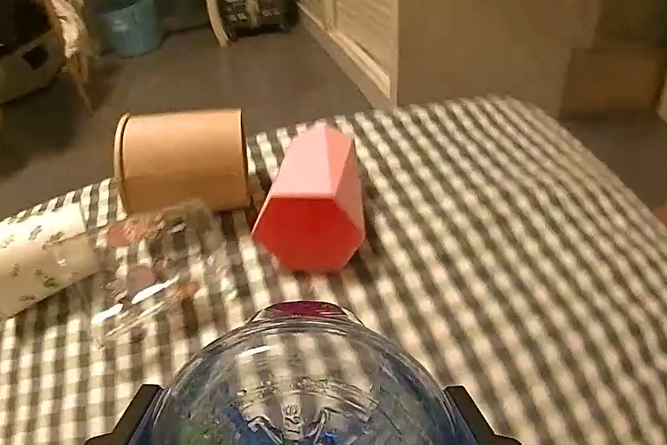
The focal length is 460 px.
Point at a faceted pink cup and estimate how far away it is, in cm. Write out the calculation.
Location: (312, 205)
Endpoints: (273, 182), (365, 221)
Size in the image = sqrt((365 - 273)^2 + (221 - 182)^2) = 100 px
Physical size: about 5.9 cm
Distance from the camera = focal length * physical size / size in the image = 460 * 5.9 / 100 = 27.1 cm
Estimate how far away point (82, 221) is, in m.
0.28
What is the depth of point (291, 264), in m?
0.29
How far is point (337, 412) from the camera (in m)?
0.09
